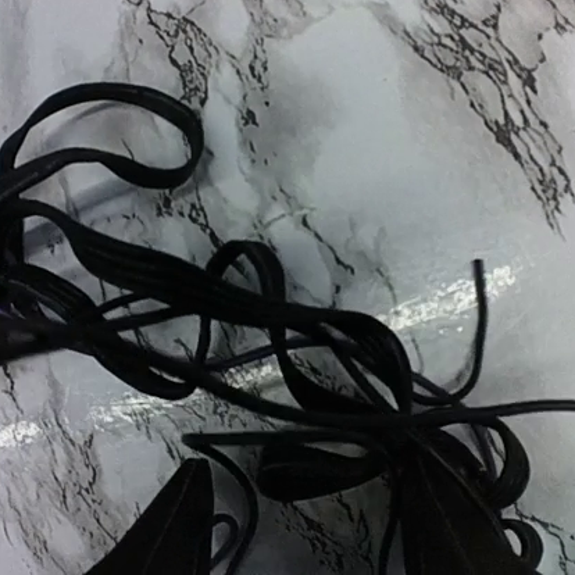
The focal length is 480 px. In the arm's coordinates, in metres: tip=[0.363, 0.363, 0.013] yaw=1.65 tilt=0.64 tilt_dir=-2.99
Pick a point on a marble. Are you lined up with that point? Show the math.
Marble: at (431, 89)
Spot straight below the gripper: (309, 477)
Error right in the image ~ 0.030 m
Error up in the image ~ 0.090 m
Image right, in the arm's axes = (cos(yaw), sin(yaw)) = (cos(1.65), sin(1.65)) = (-0.079, 0.997)
Image up, in the arm's axes = (-sin(yaw), cos(yaw)) = (-0.997, -0.079)
Move = error right * image right + error up * image up = 0.030 * (-0.079, 0.997) + 0.090 * (-0.997, -0.079) = (-0.092, 0.023) m
Goal = tip + move = (0.363, 0.363) + (-0.092, 0.023) = (0.271, 0.386) m
Length of the move = sqrt((-0.092)**2 + 0.023**2) = 0.095 m
Lined up (within 0.02 m)? 0.095 >= 0.02, so no
